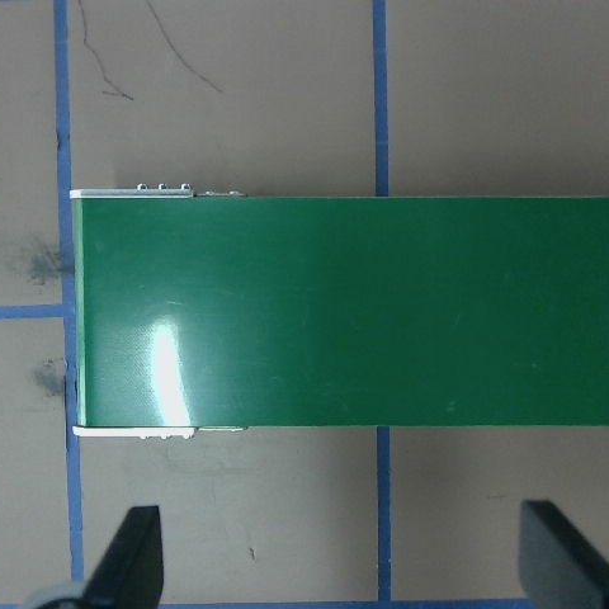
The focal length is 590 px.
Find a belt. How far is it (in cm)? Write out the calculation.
Location: (388, 312)
Endpoints: (383, 198), (383, 424)
Size in the image = 424 - 198 = 226 px
Real size ≈ 14.7 cm
Distance = focal length × real size / size in the image = 590 × 14.7 / 226 = 38.4 cm
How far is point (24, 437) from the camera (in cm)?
45.8
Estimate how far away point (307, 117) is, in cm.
44.7
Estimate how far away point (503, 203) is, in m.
0.377
